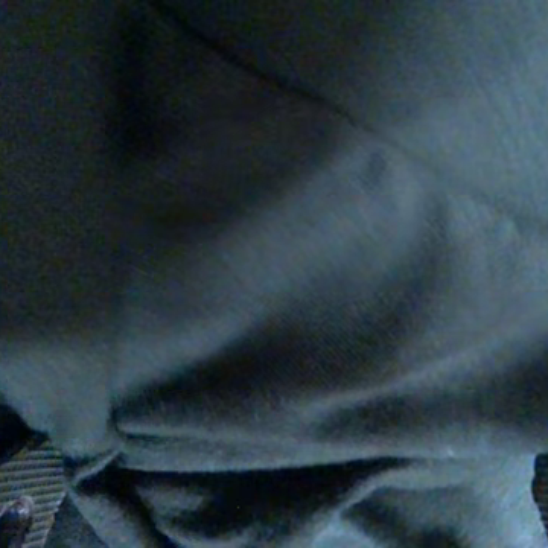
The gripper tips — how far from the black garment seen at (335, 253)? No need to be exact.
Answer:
4 cm.
